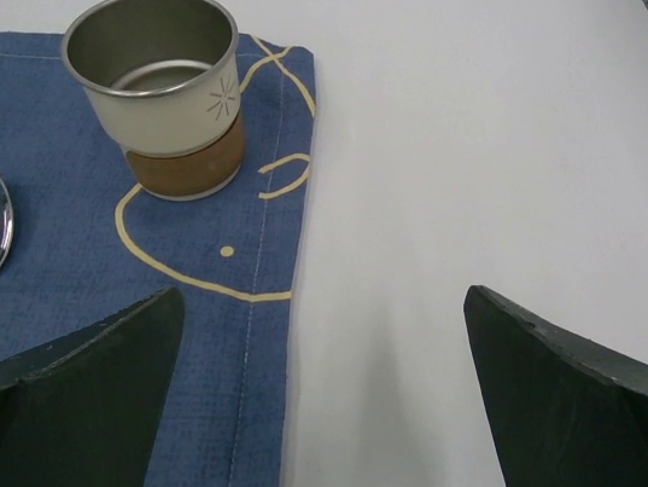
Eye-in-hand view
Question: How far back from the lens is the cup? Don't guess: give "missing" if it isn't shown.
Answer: 25.8 cm

